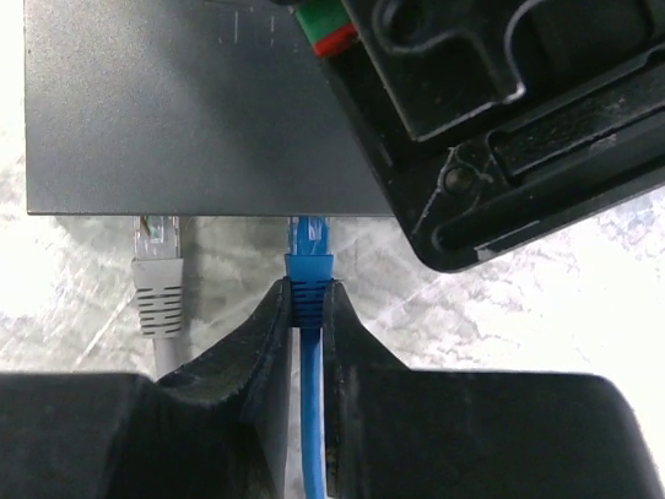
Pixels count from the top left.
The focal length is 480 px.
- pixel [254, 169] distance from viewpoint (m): 0.123
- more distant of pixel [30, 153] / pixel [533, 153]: pixel [30, 153]
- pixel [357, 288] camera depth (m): 0.165
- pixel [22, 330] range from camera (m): 0.134
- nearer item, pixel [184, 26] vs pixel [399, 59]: pixel [399, 59]
